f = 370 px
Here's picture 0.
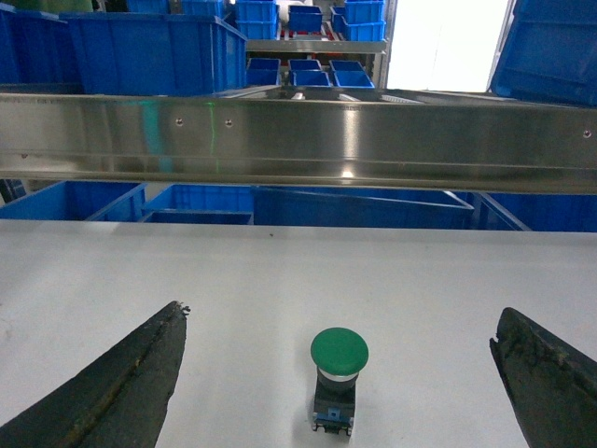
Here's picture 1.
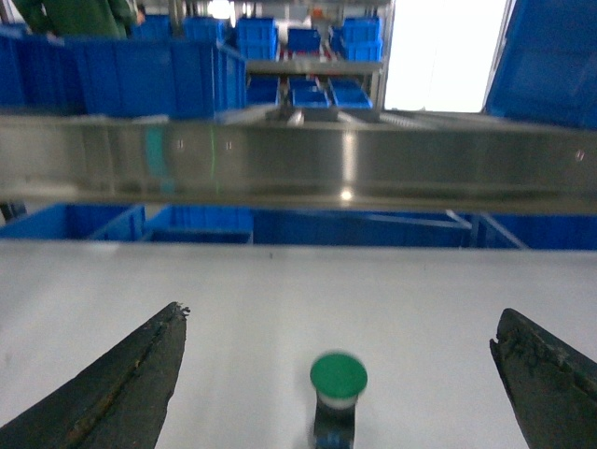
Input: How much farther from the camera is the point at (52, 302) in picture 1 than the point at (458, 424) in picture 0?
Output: 14 cm.
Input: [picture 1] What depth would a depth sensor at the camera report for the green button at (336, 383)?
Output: Approximately 24 cm.
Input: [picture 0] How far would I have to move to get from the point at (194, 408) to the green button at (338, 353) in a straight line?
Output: Approximately 13 cm.
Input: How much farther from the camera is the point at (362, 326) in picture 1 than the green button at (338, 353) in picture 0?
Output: 15 cm.
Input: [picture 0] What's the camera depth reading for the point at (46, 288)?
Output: Approximately 40 cm.
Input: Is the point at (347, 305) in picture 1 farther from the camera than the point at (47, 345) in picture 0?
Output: Yes.
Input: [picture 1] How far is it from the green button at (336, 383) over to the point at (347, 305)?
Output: Approximately 19 cm.
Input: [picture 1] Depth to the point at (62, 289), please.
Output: Approximately 44 cm.
